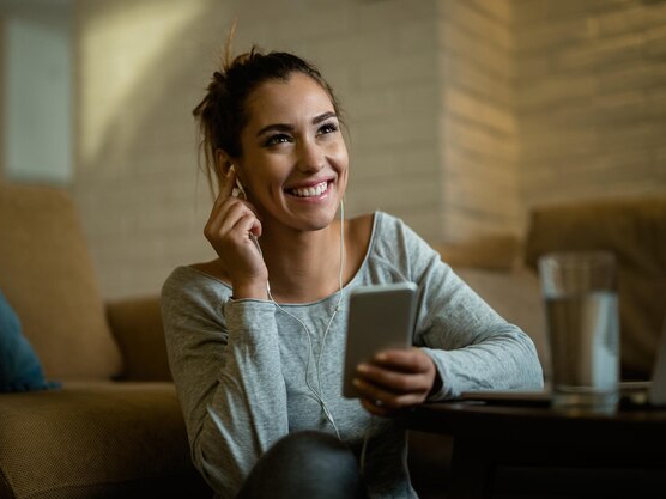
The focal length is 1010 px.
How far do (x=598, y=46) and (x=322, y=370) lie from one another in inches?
89.5

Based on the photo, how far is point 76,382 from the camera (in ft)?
7.12

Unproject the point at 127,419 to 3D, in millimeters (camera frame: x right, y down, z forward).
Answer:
(-344, 285, 1698)

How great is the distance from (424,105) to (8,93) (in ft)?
11.3

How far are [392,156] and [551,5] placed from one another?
777 millimetres

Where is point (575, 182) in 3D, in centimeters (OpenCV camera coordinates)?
(82, -23, 344)

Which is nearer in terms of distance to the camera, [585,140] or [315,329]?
[315,329]

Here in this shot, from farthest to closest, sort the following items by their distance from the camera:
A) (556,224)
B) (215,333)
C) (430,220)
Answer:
1. (430,220)
2. (556,224)
3. (215,333)

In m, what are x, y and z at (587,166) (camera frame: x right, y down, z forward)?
(0.86, -0.28, 3.41)

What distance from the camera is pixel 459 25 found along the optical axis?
3379 millimetres

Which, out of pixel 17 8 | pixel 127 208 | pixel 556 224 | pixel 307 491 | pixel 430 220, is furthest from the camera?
pixel 17 8

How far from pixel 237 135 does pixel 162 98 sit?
8.21 ft

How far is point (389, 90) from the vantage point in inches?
133

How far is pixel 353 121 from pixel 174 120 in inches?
34.7

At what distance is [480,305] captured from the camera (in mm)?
1451

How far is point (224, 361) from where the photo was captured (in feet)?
4.63

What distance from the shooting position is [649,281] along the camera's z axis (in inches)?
97.7

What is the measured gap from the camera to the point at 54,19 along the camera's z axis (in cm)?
593

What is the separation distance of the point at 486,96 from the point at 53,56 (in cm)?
358

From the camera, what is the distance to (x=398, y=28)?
3.36 metres

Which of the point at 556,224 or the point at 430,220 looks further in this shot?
the point at 430,220

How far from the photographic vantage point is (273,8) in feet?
12.0

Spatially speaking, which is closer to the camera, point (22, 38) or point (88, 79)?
point (88, 79)
